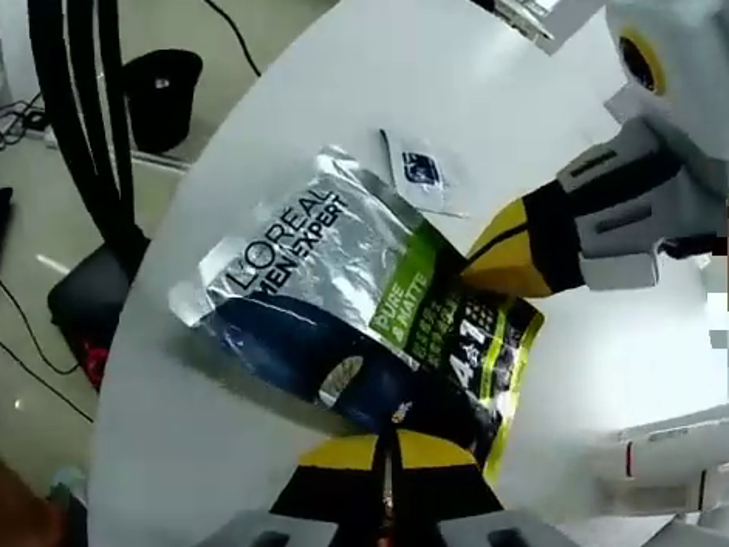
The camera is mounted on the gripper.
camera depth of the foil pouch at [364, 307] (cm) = 13.7
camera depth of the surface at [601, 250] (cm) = 10.2
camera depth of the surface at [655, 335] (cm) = 28.2
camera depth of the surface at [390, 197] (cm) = 16.8
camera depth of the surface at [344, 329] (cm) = 12.9
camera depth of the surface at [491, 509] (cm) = 5.5
